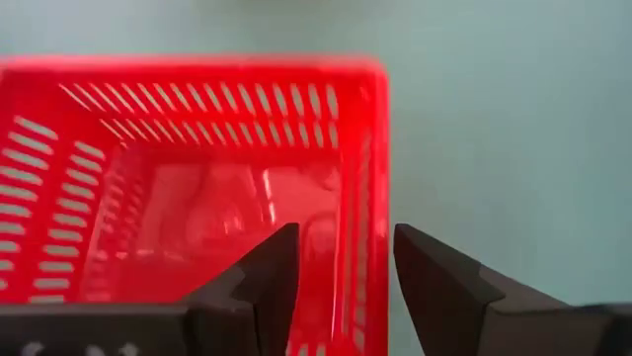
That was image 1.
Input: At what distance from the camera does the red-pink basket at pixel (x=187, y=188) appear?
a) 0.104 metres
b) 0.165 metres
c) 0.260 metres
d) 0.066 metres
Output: b
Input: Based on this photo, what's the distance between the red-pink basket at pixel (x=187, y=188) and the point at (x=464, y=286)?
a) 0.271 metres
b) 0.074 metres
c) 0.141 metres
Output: c
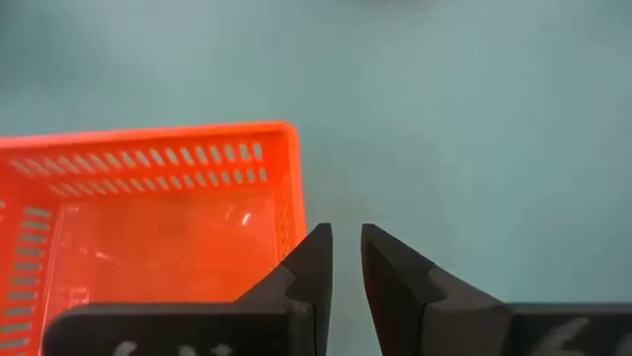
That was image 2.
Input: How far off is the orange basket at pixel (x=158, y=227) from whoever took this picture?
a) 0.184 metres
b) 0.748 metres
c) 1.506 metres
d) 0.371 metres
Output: a
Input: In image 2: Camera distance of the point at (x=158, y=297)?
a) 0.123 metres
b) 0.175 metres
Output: b
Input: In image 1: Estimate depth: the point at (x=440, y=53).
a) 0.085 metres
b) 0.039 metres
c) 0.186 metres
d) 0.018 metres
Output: c
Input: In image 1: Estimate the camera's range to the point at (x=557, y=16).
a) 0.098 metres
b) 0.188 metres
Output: b
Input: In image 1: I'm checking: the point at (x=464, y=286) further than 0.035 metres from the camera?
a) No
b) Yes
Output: b
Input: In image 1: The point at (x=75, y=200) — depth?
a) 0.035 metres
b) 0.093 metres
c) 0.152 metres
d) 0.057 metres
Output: c
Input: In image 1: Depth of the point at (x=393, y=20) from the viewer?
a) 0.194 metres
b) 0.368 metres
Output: a
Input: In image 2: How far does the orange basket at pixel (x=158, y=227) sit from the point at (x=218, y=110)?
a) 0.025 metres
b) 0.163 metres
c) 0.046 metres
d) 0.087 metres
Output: d
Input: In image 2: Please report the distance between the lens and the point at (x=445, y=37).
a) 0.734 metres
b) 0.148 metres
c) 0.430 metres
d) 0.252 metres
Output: d
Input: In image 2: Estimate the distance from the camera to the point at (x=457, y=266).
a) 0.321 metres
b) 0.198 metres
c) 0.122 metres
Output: b
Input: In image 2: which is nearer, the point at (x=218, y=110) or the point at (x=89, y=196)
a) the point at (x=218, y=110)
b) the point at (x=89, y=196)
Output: b
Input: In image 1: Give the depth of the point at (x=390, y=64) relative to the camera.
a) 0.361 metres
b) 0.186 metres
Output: b
